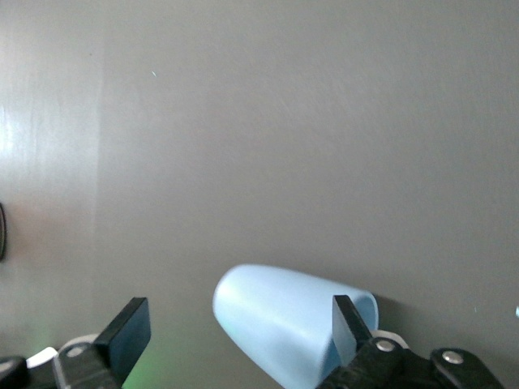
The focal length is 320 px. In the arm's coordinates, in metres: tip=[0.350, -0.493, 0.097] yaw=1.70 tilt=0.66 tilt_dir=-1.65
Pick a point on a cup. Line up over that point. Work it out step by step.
Cup: at (276, 324)
Going straight down, the gripper lands at: (283, 299)
Error right in the picture ≈ 0.001 m
Error up in the picture ≈ -0.012 m
Picture right, in the arm's axes = (cos(yaw), sin(yaw)) = (cos(1.70), sin(1.70)) = (-0.129, 0.992)
Picture up, in the arm's axes = (-sin(yaw), cos(yaw)) = (-0.992, -0.129)
Move = error right × picture right + error up × picture up = 0.001 × (-0.129, 0.992) + (-0.012) × (-0.992, -0.129) = (0.012, 0.003) m
Target = tip + move = (0.350, -0.493) + (0.012, 0.003) = (0.362, -0.490) m
Distance to move = √(0.012² + 0.003²) = 0.012 m
Lined up to begin with (within 0.02 m)? 0.012 < 0.02, so yes
